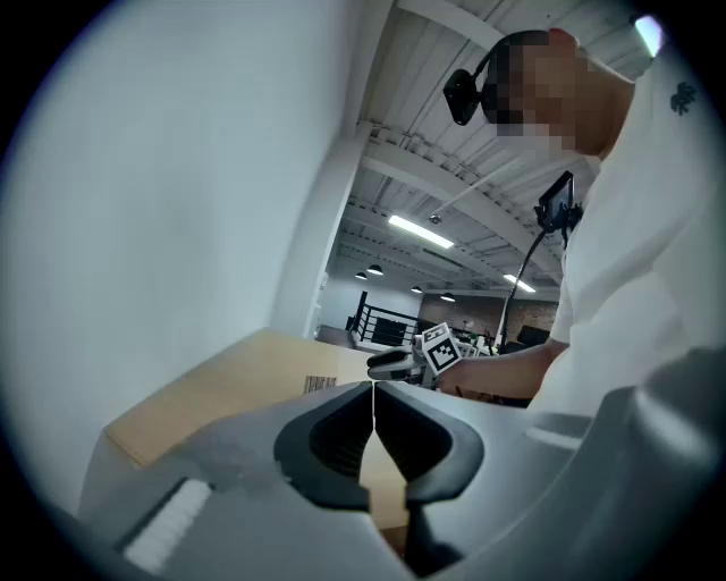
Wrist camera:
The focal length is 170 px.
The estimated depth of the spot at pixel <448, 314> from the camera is 407.1 centimetres.
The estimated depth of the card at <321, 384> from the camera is 41.2 centimetres.
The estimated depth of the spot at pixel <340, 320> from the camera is 408.3 centimetres.
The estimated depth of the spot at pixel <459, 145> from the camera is 142.2 centimetres.
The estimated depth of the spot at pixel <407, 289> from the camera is 426.8 centimetres.
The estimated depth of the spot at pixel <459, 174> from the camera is 182.8 centimetres.
